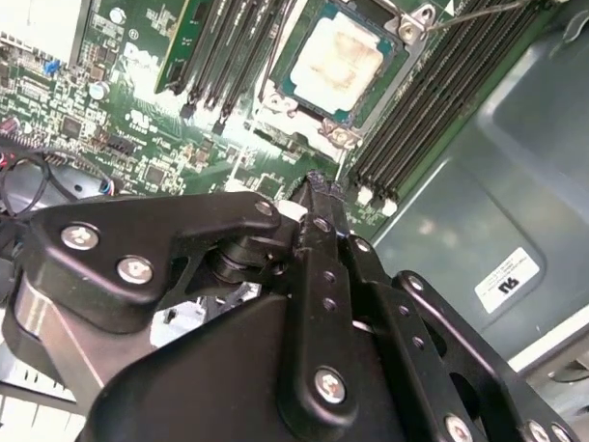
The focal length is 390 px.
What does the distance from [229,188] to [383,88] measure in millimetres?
121

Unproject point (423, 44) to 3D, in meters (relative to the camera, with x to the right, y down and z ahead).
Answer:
(0.073, -0.100, 0.217)

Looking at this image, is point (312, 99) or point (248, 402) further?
point (312, 99)

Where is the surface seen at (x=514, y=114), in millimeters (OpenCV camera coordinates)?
(124, -60, 215)

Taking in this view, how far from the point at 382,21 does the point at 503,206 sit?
118mm

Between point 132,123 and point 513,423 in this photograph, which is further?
point 132,123

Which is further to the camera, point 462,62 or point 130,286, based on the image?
point 462,62

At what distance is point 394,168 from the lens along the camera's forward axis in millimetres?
258

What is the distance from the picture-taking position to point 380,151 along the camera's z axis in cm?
25.4

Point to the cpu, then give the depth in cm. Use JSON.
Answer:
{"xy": [340, 56], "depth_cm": 21.3}

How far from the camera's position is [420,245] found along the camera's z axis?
24.1 centimetres

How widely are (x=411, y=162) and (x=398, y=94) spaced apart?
1.84 inches

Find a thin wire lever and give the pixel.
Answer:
(488, 13)

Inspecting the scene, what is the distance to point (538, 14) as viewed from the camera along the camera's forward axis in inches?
8.23

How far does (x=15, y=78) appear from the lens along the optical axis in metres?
0.225

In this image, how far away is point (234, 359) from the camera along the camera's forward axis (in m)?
0.066

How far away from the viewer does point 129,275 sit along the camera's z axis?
68 millimetres

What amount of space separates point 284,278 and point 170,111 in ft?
0.582

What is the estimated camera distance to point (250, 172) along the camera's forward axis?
262 millimetres
